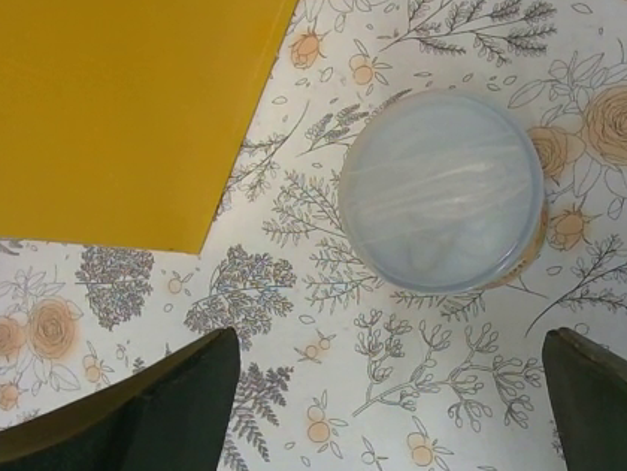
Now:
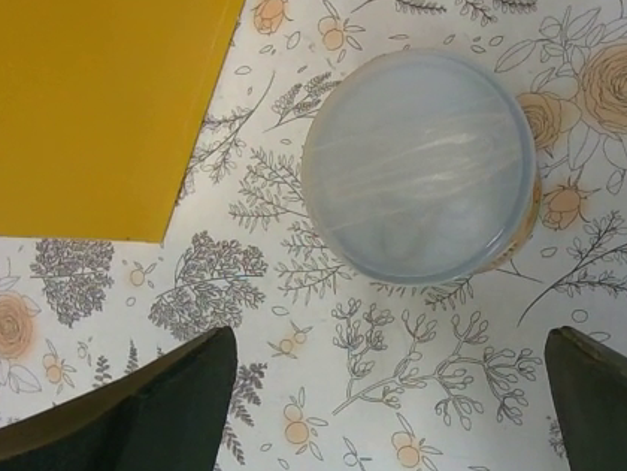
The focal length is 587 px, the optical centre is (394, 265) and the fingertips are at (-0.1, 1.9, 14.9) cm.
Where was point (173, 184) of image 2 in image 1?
[212, 201]
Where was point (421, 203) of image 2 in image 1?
[443, 222]
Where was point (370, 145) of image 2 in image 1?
[400, 171]
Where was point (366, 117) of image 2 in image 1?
[397, 147]
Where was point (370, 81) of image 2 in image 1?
[399, 115]
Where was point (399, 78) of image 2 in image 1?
[426, 114]
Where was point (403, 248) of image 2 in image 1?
[426, 261]
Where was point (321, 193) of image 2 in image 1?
[356, 211]
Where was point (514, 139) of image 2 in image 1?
[525, 169]
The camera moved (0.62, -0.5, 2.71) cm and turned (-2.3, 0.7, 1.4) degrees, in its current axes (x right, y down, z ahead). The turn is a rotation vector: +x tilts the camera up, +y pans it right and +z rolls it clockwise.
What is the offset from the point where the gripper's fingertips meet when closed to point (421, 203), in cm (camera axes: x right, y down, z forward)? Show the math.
In image 1: (443, 222)
Lens distortion: small
With the camera's turn undone = (443, 222) rotated by (2.3, -0.7, -1.4) degrees = (435, 197)
Disparity in x = 435 - 421 = 14 px
Pixels from centre = 435 - 394 = 41 px
Depth = (focal length * move right - pixels from centre * move ahead) / disparity = (587 * 0.62 - 41 * 2.71) / 14 = (363.94 - 111.11) / 14 = 252.83 / 14 = 18.1 cm
Right of the camera = (x - centre x) * depth / focal length = (421 - 394) * 18.1 / 587 = 0.8 cm
Down from the camera = (y - centre y) * depth / focal length = (203 - 265) * 18.1 / 587 = -1.9 cm
Offset = (right, down, depth) - fingertips = (0.8, -1.9, 18.1) - (-0.1, 1.9, 14.9) = (0.9, -3.8, 3.2) cm
Between the fingers? no
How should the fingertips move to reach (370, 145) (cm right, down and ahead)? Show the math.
In image 1: (400, 171)
Lens distortion: small
With the camera's turn undone = (400, 171) rotated by (2.3, -0.7, -1.4) degrees = (390, 147)
Disparity in x = 390 - 370 = 20 px
Pixels from centre = 390 - 394 = -4 px
Depth = (focal length * move right - pixels from centre * move ahead) / disparity = (587 * 0.62 - (-4) * 2.71) / 20 = (363.94 - (-10.84)) / 20 = 374.78 / 20 = 18.7 cm
Right of the camera = (x - centre x) * depth / focal length = (370 - 394) * 18.7 / 587 = -0.8 cm
Down from the camera = (y - centre y) * depth / focal length = (145 - 265) * 18.7 / 587 = -3.8 cm
Offset = (right, down, depth) - fingertips = (-0.8, -3.8, 18.7) - (-0.1, 1.9, 14.9) = (-0.7, -5.7, 3.8) cm
Between the fingers? no
